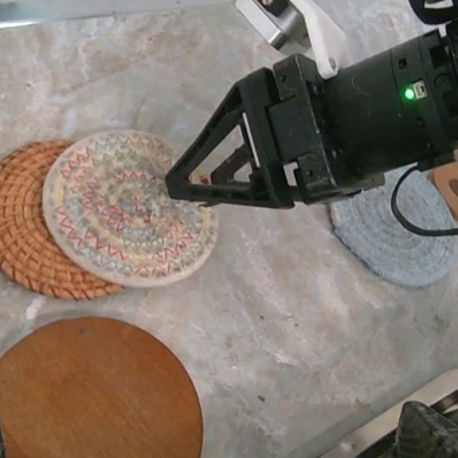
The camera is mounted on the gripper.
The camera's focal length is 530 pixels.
Prompt: Which side edge of the image is the plain brown wooden coaster seen at (x=96, y=403) not close to, right or left?
Options: left | right
Response: right

Prompt: Where, right or left, would the plain brown wooden coaster seen at (x=96, y=403) be in a left-right mirrored copy of the picture?
Options: left | right
Response: right

